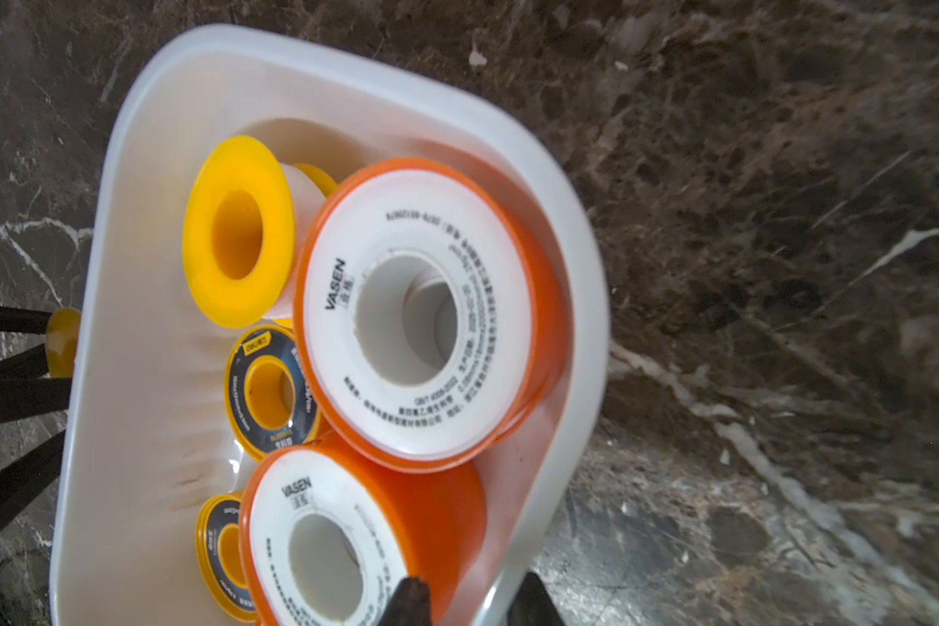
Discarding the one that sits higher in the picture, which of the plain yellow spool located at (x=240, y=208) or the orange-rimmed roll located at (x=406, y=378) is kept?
the orange-rimmed roll
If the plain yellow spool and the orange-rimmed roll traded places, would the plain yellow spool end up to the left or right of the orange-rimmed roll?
right
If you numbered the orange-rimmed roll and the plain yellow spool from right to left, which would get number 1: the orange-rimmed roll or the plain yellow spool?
the orange-rimmed roll
